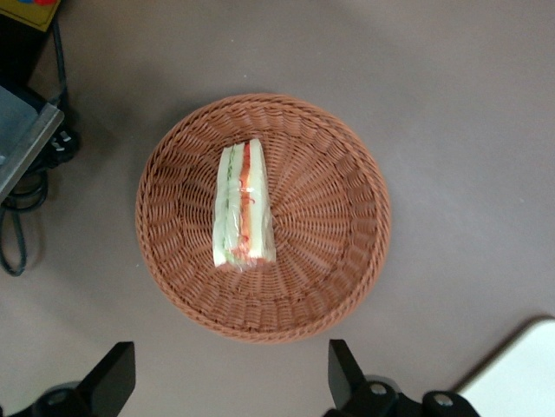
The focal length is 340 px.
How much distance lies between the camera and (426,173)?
40.8 centimetres

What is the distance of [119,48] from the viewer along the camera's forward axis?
406 millimetres

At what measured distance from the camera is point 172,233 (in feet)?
1.398

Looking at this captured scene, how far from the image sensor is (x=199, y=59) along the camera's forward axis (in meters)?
0.402

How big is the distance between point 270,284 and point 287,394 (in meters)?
0.175

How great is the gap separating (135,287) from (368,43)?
1.419 ft

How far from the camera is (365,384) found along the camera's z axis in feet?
0.361

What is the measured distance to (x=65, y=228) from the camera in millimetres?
457

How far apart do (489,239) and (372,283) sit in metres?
0.164

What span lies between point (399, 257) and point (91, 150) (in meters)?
0.420

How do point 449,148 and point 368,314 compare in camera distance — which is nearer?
point 449,148

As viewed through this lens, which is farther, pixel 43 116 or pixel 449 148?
pixel 449 148

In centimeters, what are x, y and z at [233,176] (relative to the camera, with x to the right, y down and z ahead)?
(-4.9, -3.9, 35.9)

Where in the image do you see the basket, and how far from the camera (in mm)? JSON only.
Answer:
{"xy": [347, 199], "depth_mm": 416}

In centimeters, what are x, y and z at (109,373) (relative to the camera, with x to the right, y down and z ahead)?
(-6.0, 5.7, 11.8)

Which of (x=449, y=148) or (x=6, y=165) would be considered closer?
(x=6, y=165)

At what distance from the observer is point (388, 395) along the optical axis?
10.1 centimetres

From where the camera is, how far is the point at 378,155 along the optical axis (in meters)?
0.408
